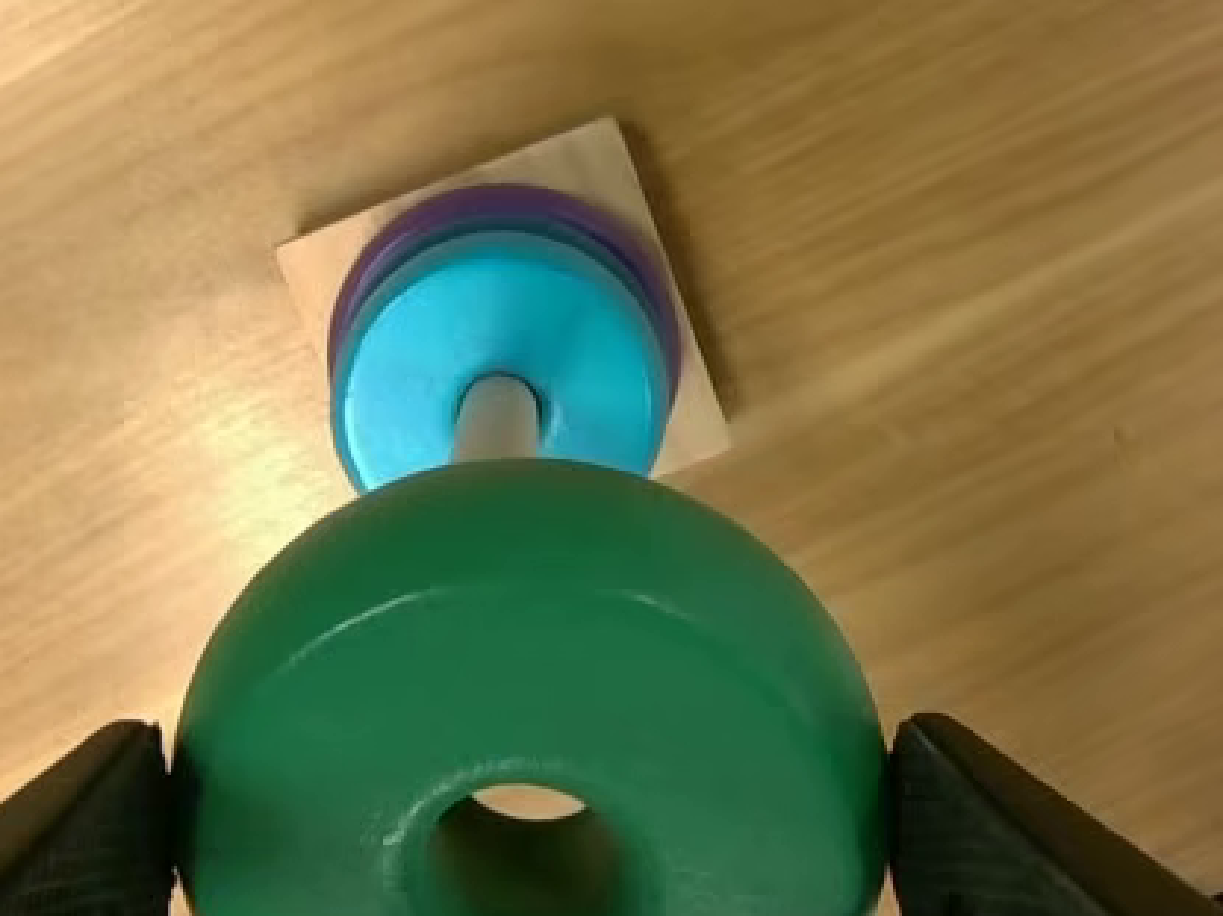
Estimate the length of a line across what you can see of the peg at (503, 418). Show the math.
Actual size ≈ 1.3 cm
Edges: (458, 418), (537, 418)
Size in the image = 537 − 458 = 79 px
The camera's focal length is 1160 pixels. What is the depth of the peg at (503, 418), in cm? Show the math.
Depth = focal length × actual size / size in the image = 1160 × 1.3 / 79 = 19.1 cm
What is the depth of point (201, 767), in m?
0.09
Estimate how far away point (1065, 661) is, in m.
0.31
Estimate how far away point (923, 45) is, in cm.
27.3
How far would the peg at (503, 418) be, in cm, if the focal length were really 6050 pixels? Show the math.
Depth = focal length × actual size / size in the image = 6050 × 1.3 / 79 = 99.6 cm
